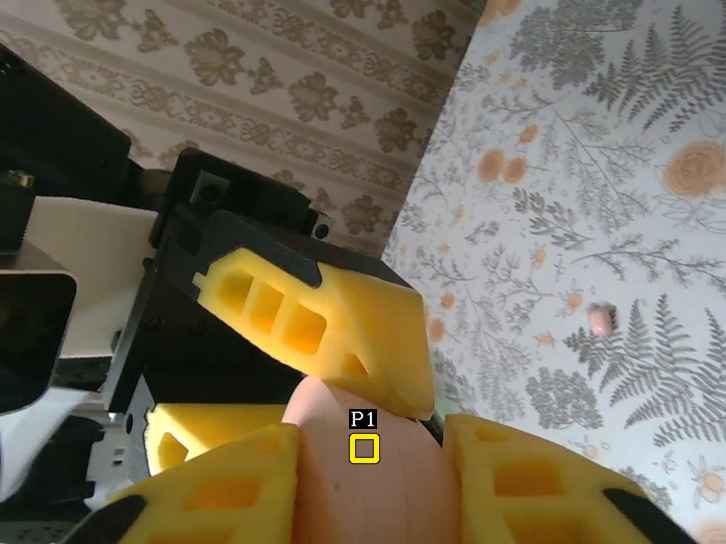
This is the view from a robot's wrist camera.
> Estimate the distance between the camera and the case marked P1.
~7.3 cm
